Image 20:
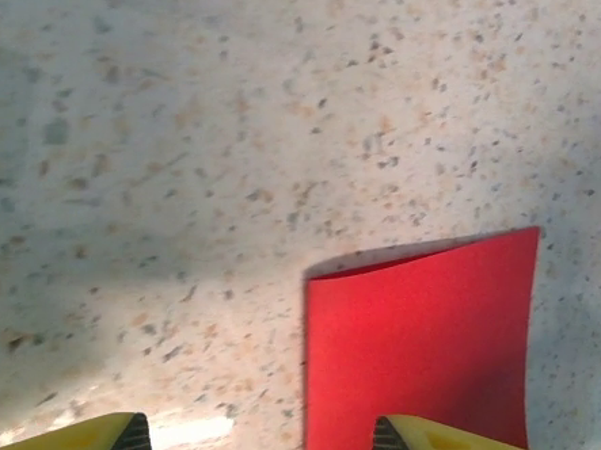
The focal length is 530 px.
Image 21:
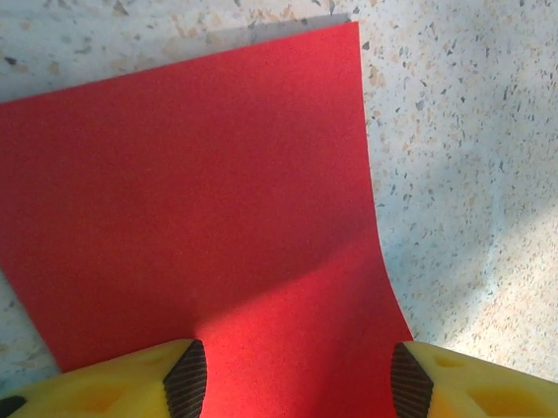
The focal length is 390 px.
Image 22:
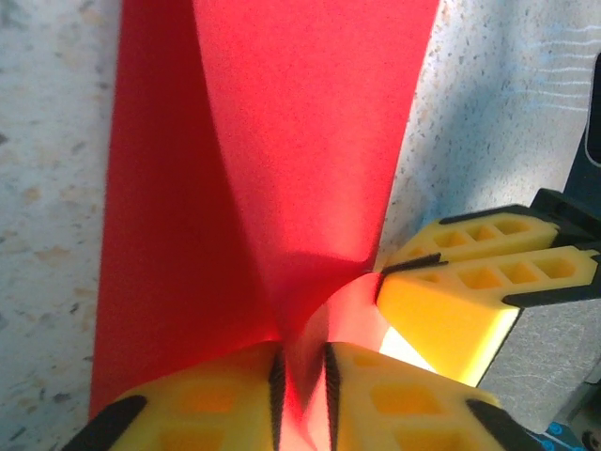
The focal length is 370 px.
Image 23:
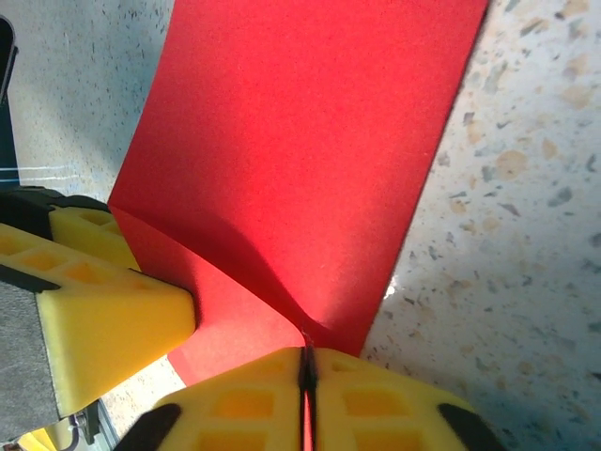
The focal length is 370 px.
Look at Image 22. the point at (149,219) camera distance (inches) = 2.6
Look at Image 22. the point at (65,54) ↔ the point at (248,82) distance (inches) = 1.3
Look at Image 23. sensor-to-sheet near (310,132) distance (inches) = 3.5
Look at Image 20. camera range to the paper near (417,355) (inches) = 6.2
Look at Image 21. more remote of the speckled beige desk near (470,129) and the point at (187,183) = speckled beige desk near (470,129)
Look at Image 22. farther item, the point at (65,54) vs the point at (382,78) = point at (382,78)
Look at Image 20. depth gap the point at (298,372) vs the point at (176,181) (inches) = 1.1
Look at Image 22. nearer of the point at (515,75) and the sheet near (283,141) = sheet near (283,141)
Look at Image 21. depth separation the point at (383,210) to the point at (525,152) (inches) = 2.3
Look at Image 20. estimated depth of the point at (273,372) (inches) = 5.0
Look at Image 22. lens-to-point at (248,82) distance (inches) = 2.9
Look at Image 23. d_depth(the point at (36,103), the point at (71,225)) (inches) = 8.9
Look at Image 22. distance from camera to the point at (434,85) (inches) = 5.2
